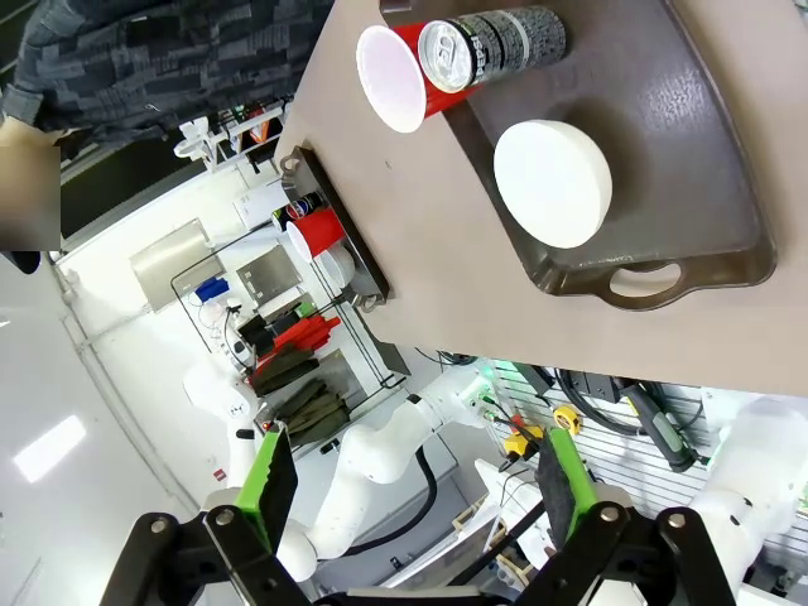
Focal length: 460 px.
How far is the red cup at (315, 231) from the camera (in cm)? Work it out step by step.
Real span ≈ 8.1 cm
Endpoints: (308, 216), (324, 250)
Apparent span = sqrt((324 - 308)^2 + (250 - 216)^2) = 38 px
Depth = focal length * real span / apparent span = 460 * 8.1 / 38 = 98.1 cm
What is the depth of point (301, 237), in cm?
95.6
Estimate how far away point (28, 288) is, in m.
2.764
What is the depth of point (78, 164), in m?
3.081
